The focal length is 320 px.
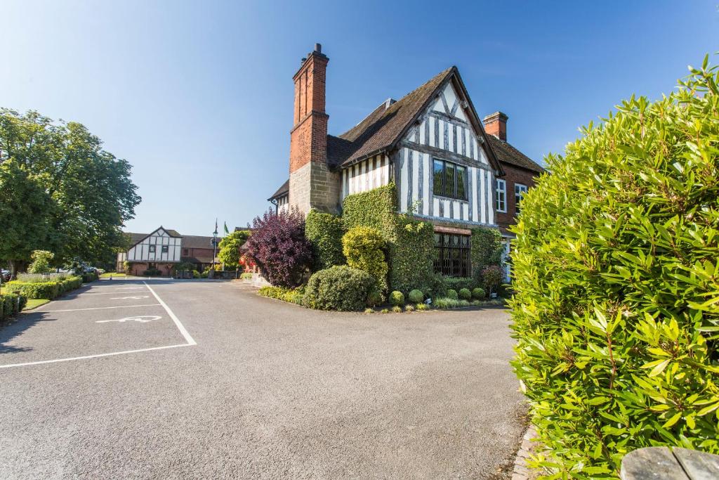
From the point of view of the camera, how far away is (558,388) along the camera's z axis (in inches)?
77.2

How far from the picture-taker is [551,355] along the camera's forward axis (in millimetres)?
1930

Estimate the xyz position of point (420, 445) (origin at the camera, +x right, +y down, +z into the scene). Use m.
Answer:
(0.57, 1.89, 2.97)

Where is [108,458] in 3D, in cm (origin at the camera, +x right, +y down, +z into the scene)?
(-213, 186, 274)

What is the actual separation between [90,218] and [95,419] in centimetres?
3446

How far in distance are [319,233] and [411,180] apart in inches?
172

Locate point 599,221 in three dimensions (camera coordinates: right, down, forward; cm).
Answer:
(138, -11, 185)

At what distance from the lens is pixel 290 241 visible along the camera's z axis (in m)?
13.5

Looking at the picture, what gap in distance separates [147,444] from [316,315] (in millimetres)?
6844

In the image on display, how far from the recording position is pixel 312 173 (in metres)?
14.5

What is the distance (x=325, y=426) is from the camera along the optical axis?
10.8 ft

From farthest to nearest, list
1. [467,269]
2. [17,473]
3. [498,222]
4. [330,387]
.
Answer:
[498,222] > [467,269] > [330,387] > [17,473]

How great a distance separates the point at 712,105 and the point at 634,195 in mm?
573

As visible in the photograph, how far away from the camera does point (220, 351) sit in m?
6.03

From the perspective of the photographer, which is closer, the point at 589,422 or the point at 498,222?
the point at 589,422

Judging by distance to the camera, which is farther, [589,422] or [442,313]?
[442,313]

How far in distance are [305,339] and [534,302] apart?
544 cm

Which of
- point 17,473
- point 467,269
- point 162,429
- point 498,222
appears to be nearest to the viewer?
point 17,473

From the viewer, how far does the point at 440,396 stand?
4.06 meters

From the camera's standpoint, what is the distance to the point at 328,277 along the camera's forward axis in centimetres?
1106

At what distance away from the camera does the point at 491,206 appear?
615 inches

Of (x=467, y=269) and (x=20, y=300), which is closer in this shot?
(x=20, y=300)

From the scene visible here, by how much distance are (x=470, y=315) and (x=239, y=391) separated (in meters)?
7.89
